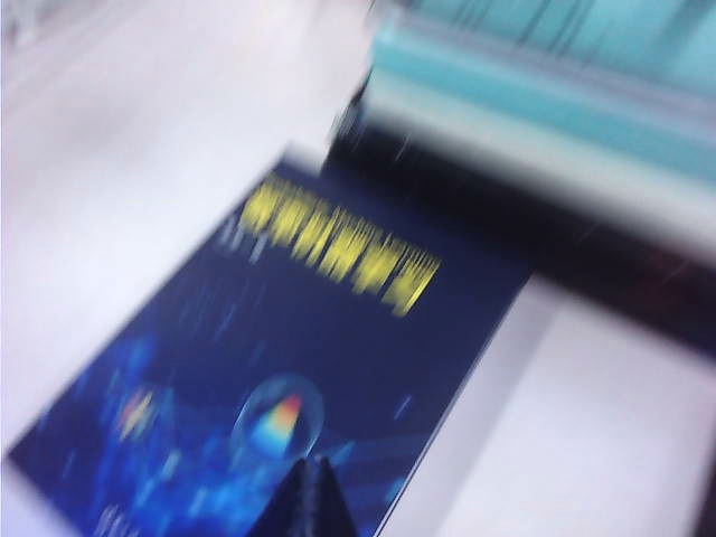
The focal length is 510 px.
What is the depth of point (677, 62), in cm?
27.0
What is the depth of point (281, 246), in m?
0.336
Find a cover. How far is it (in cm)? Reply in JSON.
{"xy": [324, 329], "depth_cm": 30.4}
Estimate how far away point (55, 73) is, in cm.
48.2
